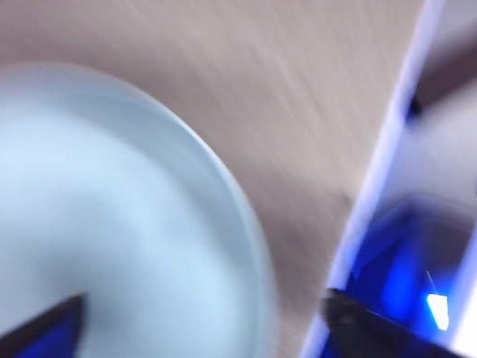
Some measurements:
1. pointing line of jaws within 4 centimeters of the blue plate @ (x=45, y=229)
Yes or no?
no
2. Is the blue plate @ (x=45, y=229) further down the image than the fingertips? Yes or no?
no
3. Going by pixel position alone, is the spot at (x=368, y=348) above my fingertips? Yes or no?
no
